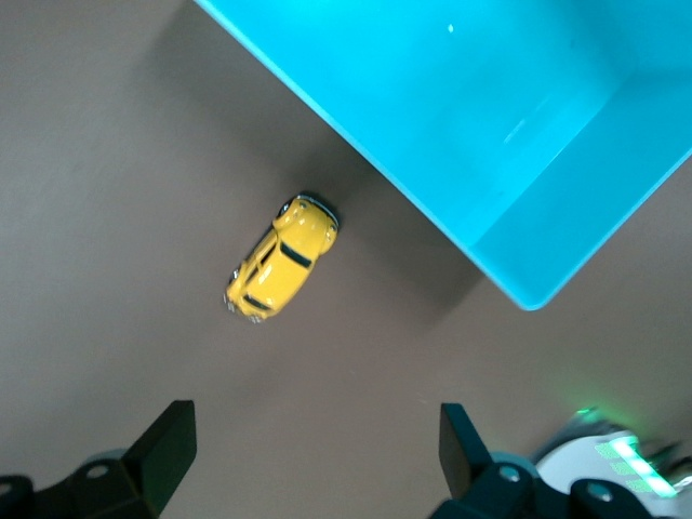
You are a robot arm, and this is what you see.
The car: lateral and vertical shift needed to align the TCP? Reply in plain English. The move is 3.8 cm to the left and 4.4 cm up.
Advance the TCP 20 cm along its approach direction: would it remain short of the car? Return a boolean. false
